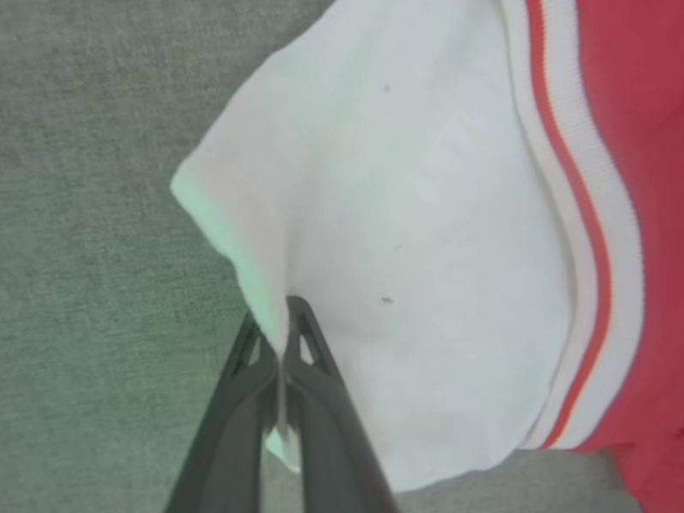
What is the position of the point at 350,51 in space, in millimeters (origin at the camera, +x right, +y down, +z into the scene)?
(2, -48, 100)

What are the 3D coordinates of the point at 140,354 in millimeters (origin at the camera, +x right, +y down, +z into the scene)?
(-53, 26, 105)

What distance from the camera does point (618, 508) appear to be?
18.5 centimetres

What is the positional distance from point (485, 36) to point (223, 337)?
0.101 metres

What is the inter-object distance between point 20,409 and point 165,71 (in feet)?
0.312

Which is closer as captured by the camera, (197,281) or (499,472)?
(197,281)

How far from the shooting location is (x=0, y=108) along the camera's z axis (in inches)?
3.32

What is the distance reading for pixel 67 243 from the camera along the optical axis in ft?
0.309

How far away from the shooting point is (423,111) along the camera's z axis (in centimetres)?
10.7

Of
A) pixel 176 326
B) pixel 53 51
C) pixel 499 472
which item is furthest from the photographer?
pixel 499 472

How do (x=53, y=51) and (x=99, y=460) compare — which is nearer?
(x=53, y=51)

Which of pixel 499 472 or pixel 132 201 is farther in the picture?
pixel 499 472

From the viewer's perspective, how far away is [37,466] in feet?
0.346

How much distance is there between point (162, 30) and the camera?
0.296ft

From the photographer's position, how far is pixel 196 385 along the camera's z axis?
112 millimetres

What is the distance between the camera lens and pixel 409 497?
0.147 m

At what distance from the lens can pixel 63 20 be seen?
85mm

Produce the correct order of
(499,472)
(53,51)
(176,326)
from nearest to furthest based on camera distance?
(53,51) → (176,326) → (499,472)

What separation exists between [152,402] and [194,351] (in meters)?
0.019

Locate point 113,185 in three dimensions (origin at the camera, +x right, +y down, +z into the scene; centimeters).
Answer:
(-5.4, -1.7, 9.4)

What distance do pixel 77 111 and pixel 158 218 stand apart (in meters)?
0.030

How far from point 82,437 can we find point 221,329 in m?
0.051

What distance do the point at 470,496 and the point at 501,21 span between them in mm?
152
